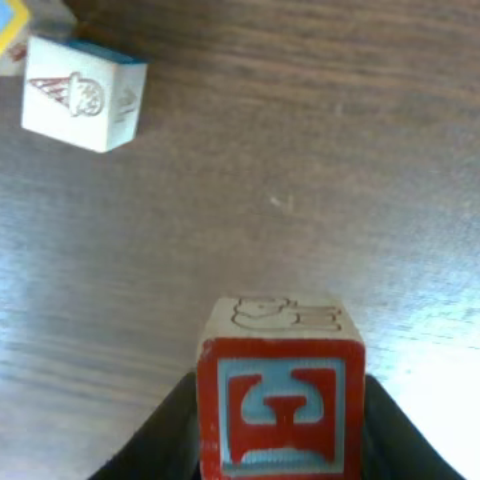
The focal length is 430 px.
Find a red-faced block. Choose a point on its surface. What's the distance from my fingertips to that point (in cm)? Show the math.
Where the fingertips would meet: at (277, 397), depth ≈ 9.5 cm
Red-faced block: at (280, 362), depth ≈ 7.2 cm
Forward = object depth - fingertip depth = 7.2 - 9.5 = -2.3 cm
Right of the fingertips ≈ 0.1 cm
Down from the fingertips ≈ -1.4 cm
Distance = √(forward² + right² + down²) = √((-2.3)² + 0.1² + (-1.4)²) = 2.7 cm
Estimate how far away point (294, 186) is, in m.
0.179
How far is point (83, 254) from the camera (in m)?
0.196
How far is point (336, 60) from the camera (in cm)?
16.2
